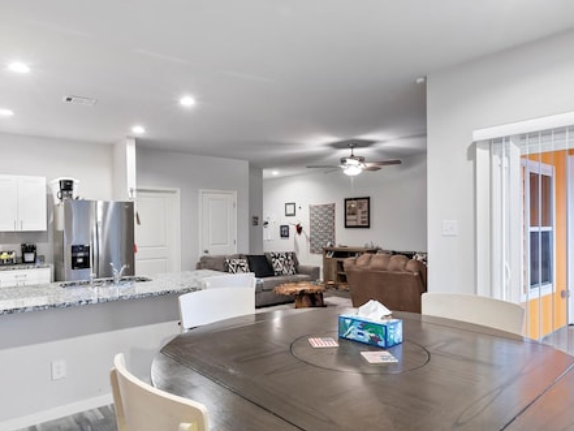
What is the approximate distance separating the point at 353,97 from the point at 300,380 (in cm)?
321

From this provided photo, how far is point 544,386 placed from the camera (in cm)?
122

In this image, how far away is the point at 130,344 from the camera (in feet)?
9.66

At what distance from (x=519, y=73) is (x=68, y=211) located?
4.78 metres

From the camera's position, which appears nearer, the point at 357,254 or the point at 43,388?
the point at 43,388

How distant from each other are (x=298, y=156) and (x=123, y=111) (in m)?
3.79

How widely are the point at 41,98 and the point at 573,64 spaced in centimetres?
417

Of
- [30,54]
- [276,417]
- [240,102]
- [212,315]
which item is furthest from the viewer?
[240,102]

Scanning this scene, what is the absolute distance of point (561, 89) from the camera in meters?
2.66

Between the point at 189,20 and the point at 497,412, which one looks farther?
the point at 189,20

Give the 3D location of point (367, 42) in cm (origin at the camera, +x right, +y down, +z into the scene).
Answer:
(53, -115, 273)

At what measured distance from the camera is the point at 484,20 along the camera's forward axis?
2460 millimetres

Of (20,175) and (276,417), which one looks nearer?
(276,417)

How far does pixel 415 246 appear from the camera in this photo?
777cm

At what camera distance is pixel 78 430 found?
2.47 meters

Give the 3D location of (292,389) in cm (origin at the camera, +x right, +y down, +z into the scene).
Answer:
(1, 50, 117)

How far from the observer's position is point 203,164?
712 centimetres

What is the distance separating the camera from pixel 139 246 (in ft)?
20.8

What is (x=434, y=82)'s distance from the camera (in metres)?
3.34

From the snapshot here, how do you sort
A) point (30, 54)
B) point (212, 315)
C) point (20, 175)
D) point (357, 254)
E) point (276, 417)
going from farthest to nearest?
point (357, 254), point (20, 175), point (30, 54), point (212, 315), point (276, 417)

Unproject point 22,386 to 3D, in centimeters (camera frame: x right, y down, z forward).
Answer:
(-169, 109, 250)

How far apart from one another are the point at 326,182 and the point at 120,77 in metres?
6.67

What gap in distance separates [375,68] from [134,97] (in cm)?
217
